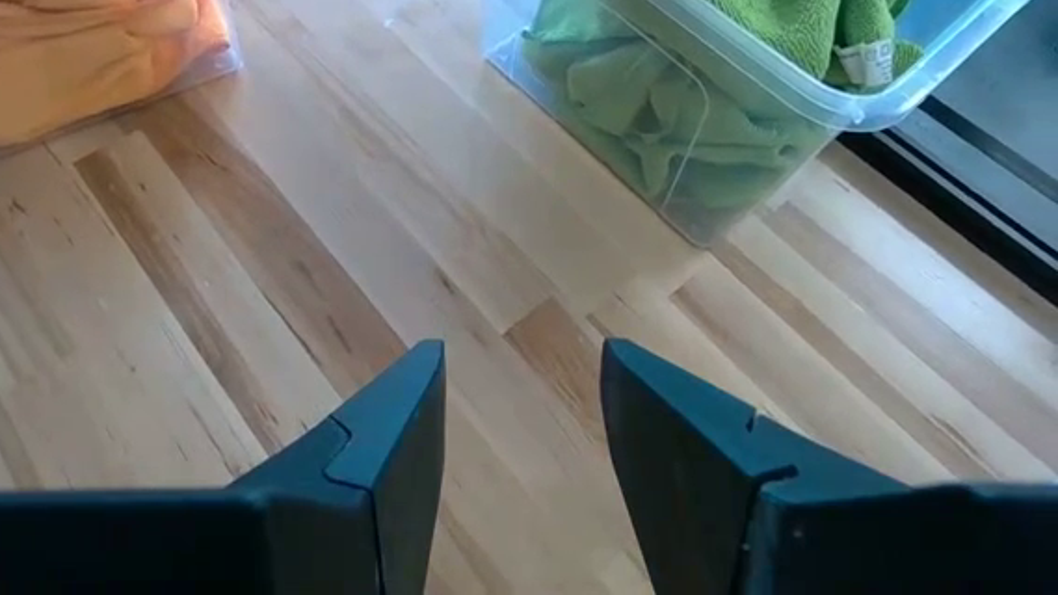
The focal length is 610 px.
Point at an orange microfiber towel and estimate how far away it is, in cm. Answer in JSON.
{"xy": [2, 58], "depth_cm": 32.7}
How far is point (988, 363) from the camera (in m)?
0.346
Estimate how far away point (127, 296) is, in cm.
33.2
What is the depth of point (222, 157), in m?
0.378
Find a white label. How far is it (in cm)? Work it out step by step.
Position in the image: (865, 58)
Edges: (844, 68), (891, 61)
Apparent span = √((891 − 844)² + (68 − 61)²) = 48 px
Actual span ≈ 2.1 cm
Depth = focal length × actual span / apparent span = 610 × 2.1 / 48 = 26.7 cm
